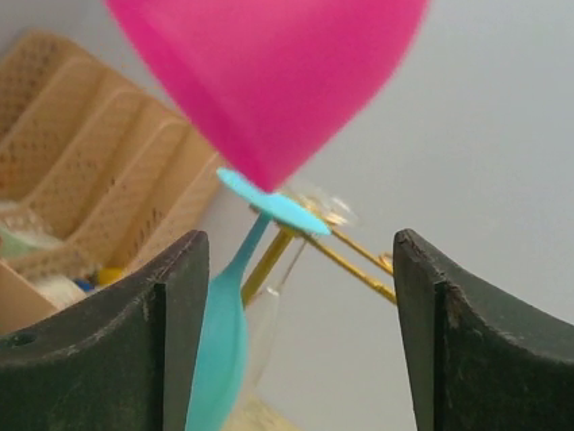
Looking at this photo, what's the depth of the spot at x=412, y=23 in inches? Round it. 6
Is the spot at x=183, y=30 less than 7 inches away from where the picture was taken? Yes.
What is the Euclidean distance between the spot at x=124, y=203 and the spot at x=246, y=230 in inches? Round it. 7
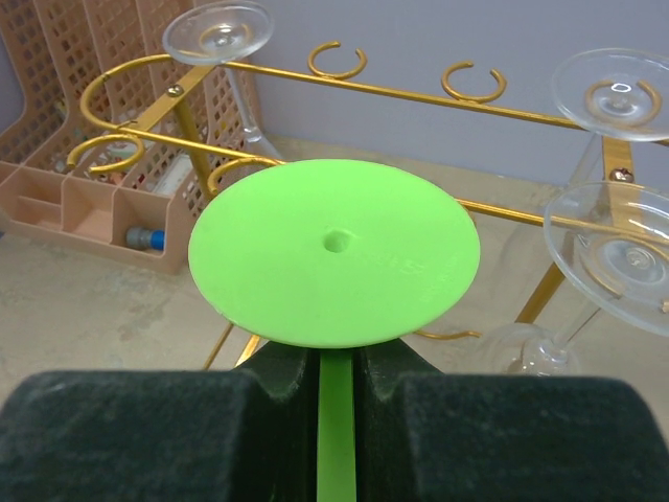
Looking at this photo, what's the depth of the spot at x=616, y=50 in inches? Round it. 8
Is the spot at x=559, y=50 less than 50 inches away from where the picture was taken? Yes.
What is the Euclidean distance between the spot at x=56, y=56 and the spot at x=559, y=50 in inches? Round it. 27
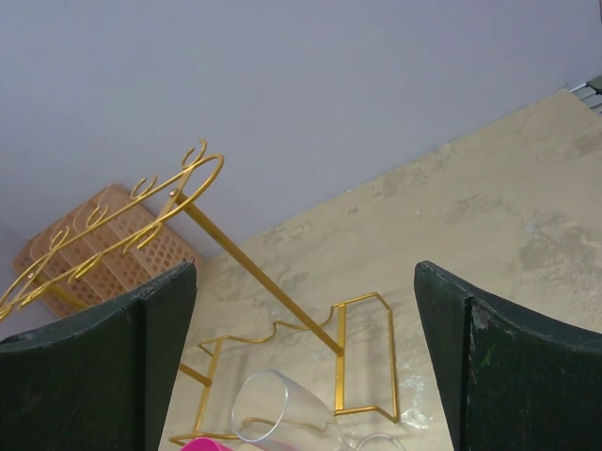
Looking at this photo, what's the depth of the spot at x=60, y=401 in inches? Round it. 3
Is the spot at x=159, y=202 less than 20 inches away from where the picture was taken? No.
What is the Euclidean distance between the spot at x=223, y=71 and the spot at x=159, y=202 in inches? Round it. 13
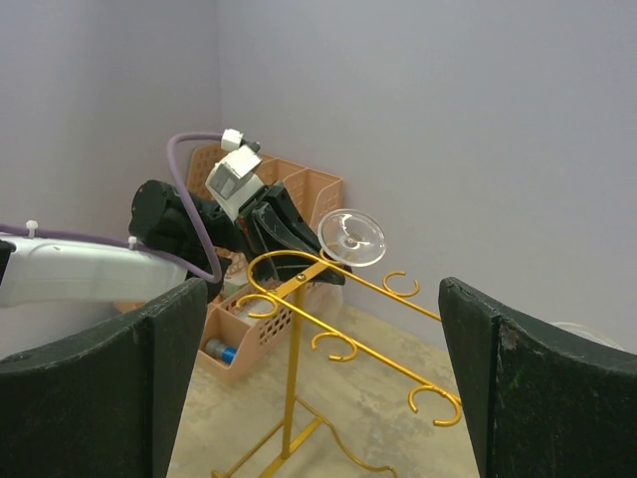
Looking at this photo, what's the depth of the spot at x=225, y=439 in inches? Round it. 22
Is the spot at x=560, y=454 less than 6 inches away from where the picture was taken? Yes.
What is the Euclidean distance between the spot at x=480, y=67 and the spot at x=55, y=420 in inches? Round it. 25
